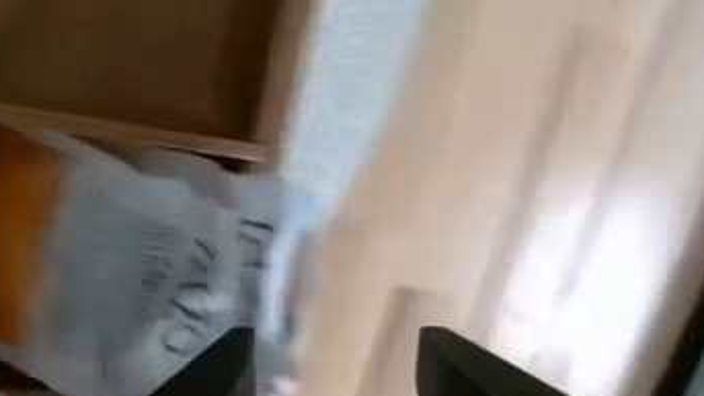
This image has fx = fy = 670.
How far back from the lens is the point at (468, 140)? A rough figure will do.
approx. 255 mm
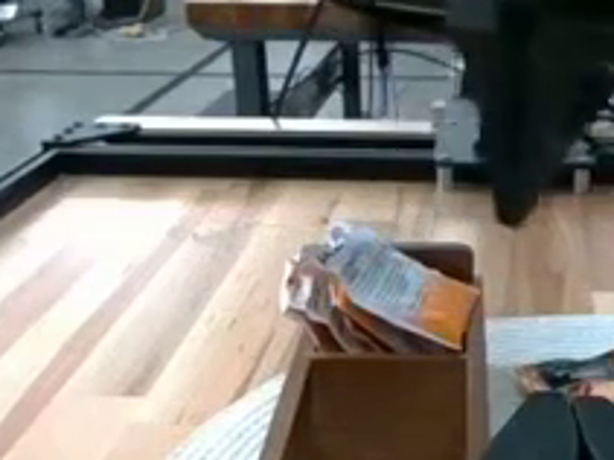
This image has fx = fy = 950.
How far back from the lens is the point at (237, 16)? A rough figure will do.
approx. 1325 mm
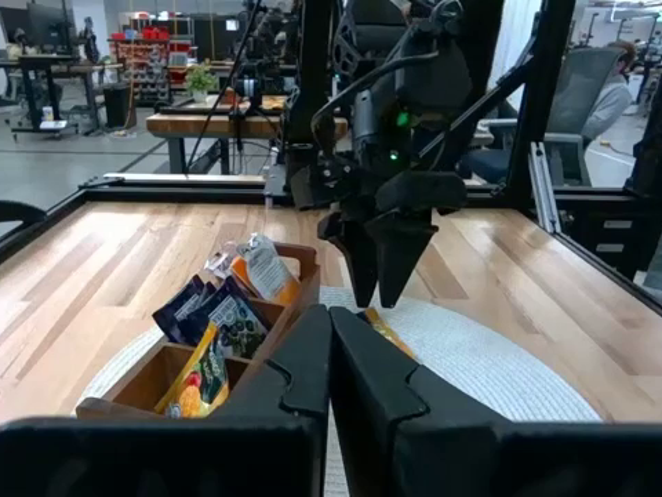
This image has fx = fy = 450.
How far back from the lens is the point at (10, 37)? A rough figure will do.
approx. 3874 mm
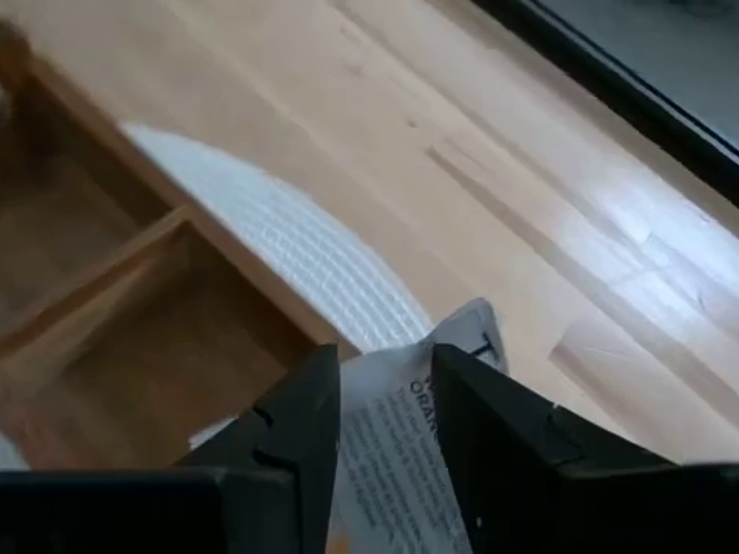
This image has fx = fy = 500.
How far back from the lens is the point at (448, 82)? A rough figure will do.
approx. 301 mm
